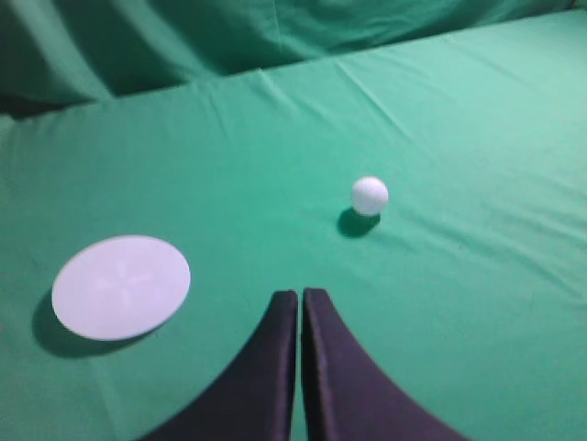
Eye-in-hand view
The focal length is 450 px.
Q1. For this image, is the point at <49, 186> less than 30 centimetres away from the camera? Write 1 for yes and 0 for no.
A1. 0

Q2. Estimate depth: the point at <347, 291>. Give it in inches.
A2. 16

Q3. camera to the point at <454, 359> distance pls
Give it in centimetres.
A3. 35

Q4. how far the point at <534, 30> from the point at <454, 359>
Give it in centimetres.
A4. 72

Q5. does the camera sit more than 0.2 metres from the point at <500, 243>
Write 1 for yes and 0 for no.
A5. 1

